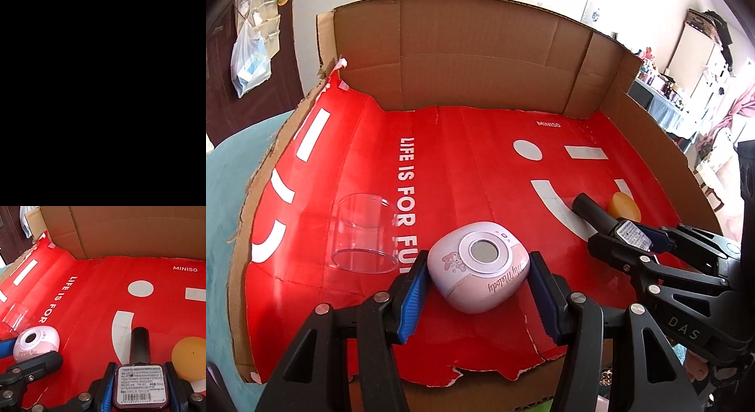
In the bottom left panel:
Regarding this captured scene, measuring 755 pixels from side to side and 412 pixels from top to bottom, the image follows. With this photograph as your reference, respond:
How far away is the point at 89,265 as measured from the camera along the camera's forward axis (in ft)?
0.91

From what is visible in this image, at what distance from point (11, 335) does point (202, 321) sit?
0.800 ft

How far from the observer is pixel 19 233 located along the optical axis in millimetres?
829

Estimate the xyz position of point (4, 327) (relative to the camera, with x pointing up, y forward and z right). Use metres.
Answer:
(-0.023, 0.208, -0.149)

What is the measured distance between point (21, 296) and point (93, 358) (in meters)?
0.17

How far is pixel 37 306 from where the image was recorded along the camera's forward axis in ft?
0.78

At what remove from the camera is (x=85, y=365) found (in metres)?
0.15

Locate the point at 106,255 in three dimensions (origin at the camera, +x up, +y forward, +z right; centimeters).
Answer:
(9.6, 27.6, 0.3)

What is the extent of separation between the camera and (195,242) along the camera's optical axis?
187 mm

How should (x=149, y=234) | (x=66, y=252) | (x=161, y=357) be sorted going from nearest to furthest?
(x=161, y=357)
(x=149, y=234)
(x=66, y=252)

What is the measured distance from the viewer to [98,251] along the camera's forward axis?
27.6 centimetres

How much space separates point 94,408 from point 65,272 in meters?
0.25

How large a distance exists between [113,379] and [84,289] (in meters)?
0.16

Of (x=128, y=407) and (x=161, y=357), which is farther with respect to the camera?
(x=161, y=357)

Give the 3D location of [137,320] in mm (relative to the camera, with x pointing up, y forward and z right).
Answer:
(-12, 163, 35)

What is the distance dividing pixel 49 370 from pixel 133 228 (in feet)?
0.70

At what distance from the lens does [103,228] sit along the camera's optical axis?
239 millimetres

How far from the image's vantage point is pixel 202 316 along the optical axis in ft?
0.47

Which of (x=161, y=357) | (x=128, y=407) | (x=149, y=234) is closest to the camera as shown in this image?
(x=128, y=407)

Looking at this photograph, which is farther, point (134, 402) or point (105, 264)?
point (105, 264)

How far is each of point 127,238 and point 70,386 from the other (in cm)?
21.7

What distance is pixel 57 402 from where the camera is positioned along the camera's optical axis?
0.412ft

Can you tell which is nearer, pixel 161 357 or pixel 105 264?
pixel 161 357
